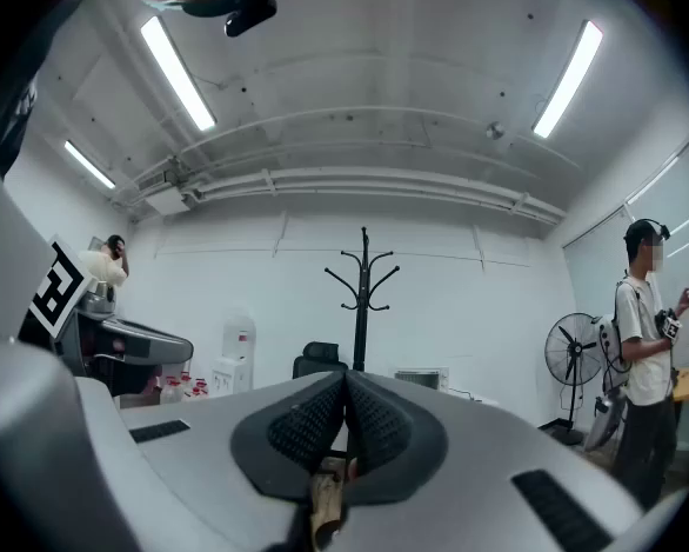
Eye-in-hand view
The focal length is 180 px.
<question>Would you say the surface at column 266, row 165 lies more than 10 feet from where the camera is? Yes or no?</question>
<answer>no</answer>
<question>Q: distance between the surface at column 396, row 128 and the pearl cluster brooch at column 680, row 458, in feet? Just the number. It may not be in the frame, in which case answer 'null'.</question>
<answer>null</answer>
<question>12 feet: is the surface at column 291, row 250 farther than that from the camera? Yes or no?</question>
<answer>no</answer>
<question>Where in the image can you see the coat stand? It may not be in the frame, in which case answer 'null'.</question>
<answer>column 365, row 297</answer>
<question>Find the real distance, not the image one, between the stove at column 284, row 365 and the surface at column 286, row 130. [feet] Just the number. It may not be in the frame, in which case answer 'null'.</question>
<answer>null</answer>
